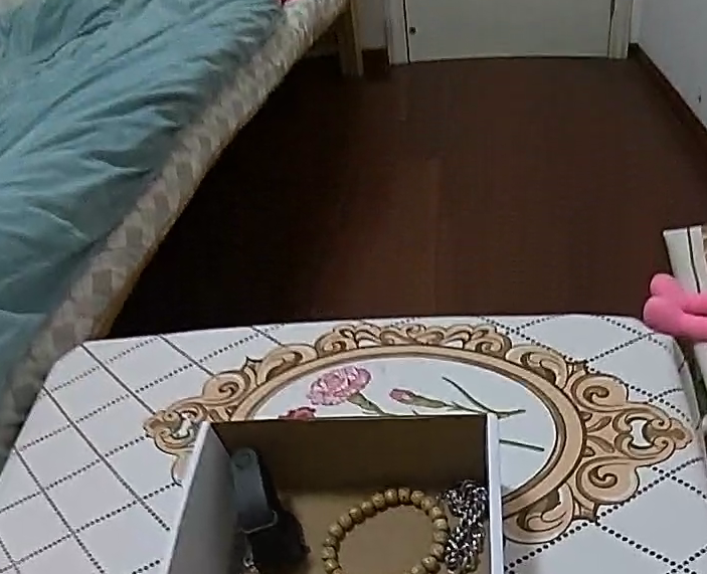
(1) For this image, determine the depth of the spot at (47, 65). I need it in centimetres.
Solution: 143.7 cm
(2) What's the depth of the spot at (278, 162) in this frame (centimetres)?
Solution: 185.3 cm
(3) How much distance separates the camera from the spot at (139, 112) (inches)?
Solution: 32.3 in
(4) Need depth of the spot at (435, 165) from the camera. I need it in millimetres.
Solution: 1666 mm
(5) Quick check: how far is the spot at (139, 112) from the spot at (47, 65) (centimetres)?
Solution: 88.5 cm
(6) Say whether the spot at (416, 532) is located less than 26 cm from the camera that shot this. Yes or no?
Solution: no
